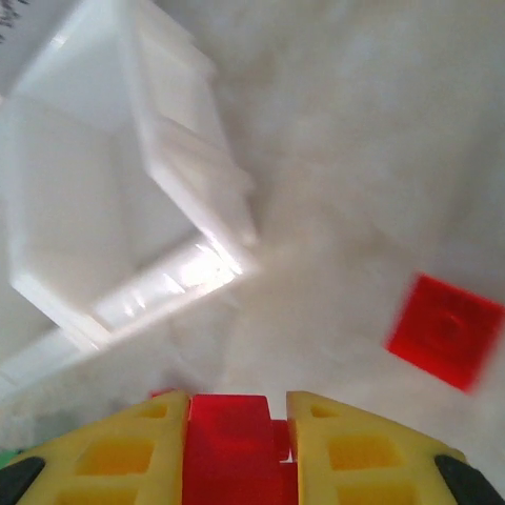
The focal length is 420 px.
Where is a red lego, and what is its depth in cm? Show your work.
Position in the image: (449, 328)
Edge pixels: (428, 370), (466, 291)
Size in pixels = sqrt((466 - 428)^2 + (370 - 291)^2) = 88 px
True size ≈ 3.0 cm
Depth = focal length * true size / size in pixels = 420 * 3.0 / 88 = 14.3 cm
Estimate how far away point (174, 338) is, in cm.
25.8
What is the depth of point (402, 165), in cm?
18.5
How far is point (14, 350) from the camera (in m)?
0.315
